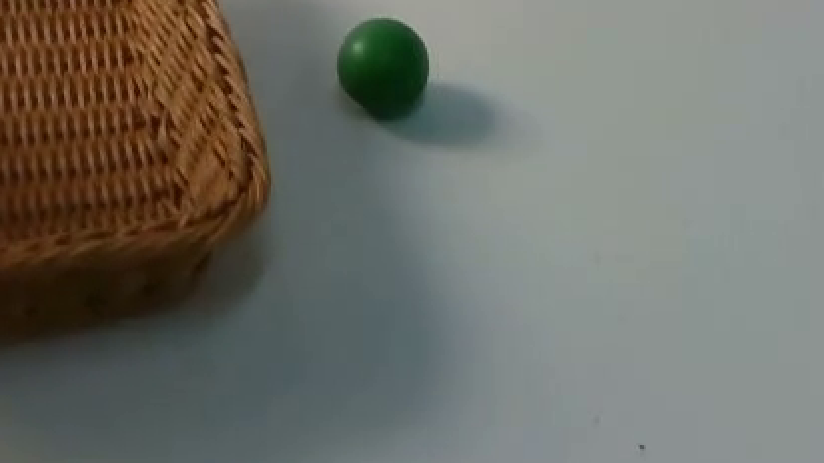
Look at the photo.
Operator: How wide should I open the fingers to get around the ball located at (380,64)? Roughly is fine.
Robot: ~5 centimetres
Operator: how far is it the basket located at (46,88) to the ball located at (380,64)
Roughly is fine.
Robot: ~16 centimetres
